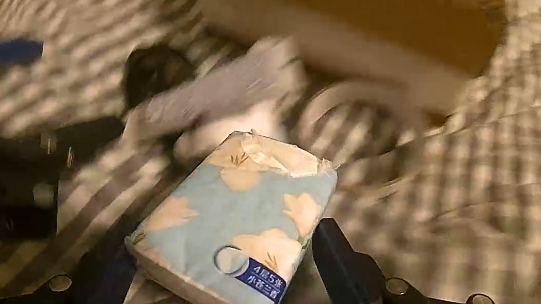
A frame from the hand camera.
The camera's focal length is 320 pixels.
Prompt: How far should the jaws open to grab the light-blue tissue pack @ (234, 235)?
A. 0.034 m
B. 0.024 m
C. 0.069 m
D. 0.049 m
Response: D

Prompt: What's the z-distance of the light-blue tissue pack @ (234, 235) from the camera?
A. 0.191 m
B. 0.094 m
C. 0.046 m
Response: B

